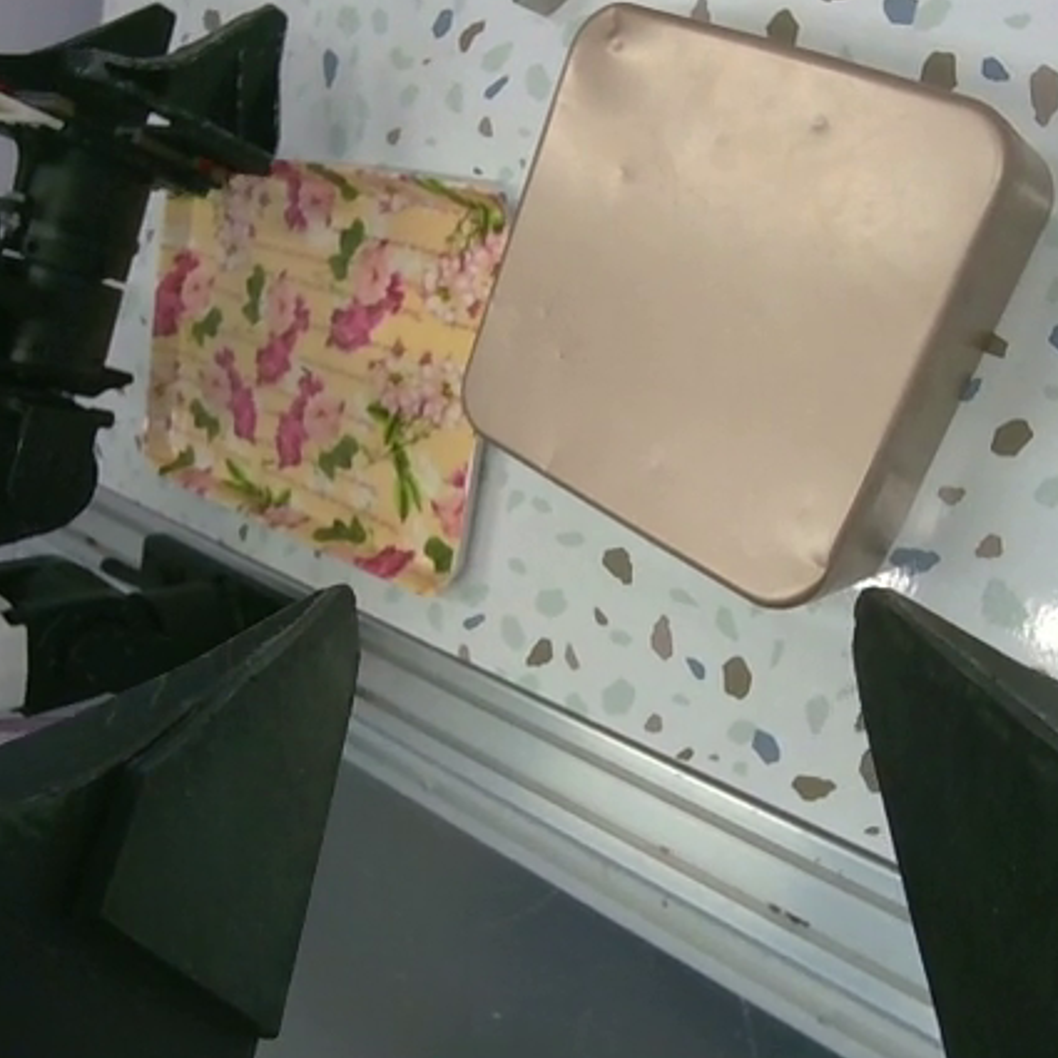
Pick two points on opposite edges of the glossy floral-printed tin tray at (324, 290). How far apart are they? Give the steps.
Physical size ≈ 21.4 cm
Edges: (295, 533), (342, 167)
Size in the image = √((342 - 295)² + (533 - 167)²) = 369 px
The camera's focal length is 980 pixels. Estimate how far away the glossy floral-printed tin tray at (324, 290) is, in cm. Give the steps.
Depth = focal length × physical size / size in the image = 980 × 21.4 / 369 = 56.8 cm
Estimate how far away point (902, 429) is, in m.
0.331
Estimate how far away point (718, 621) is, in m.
0.439
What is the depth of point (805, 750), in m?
0.419
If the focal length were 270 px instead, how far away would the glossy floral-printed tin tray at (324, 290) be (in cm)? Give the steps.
Depth = focal length × physical size / size in the image = 270 × 21.4 / 369 = 15.7 cm
